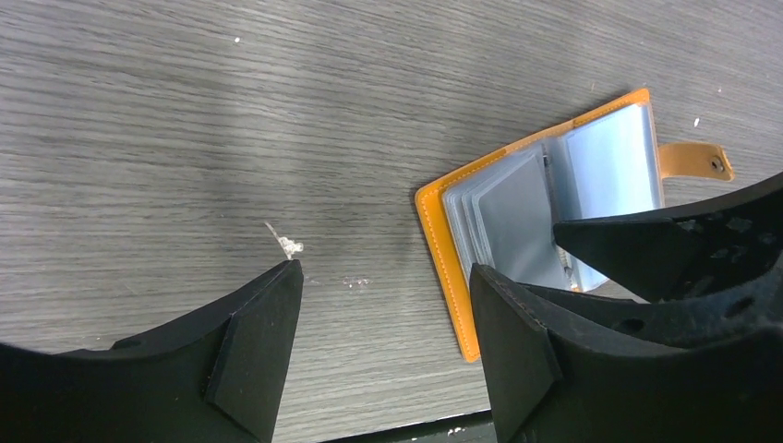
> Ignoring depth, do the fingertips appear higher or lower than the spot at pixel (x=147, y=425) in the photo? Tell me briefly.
In the photo, the fingertips appear higher than the spot at pixel (x=147, y=425).
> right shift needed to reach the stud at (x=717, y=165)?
Yes
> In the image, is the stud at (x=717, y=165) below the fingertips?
No.
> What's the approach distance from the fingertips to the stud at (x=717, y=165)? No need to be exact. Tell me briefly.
About 8 centimeters, forward only.
